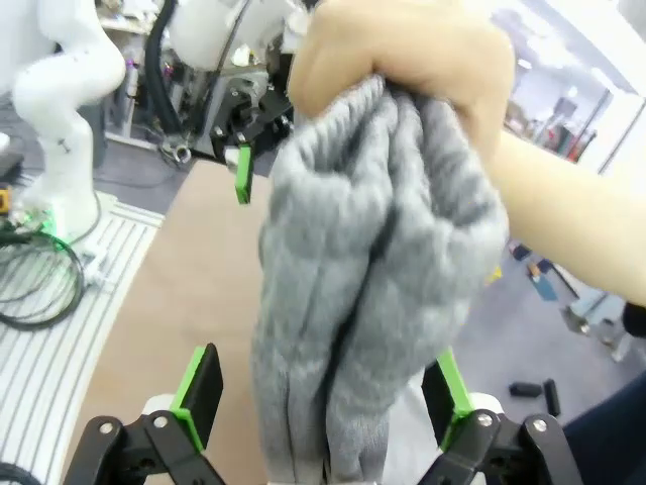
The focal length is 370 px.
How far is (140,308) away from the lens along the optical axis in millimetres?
474

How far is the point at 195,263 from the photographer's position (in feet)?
1.90

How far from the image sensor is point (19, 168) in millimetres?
695

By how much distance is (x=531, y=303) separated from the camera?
8.557 ft

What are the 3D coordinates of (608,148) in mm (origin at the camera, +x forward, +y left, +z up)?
(2934, -3035, 1119)

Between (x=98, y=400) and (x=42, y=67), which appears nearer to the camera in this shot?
(x=98, y=400)

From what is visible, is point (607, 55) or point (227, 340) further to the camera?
point (607, 55)

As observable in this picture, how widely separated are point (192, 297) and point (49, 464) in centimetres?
35.2

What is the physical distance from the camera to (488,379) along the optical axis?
1825mm

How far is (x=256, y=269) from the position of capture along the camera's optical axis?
24.59 inches

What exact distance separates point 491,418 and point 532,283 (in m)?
3.32

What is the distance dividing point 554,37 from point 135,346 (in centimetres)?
518.2

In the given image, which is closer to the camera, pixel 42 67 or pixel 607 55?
pixel 42 67

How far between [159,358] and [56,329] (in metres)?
0.28

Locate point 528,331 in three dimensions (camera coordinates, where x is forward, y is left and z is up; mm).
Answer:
(2306, -1473, -570)

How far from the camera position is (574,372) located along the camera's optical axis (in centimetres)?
215.3

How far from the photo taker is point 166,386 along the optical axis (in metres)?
0.41

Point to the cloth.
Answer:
(373,254)
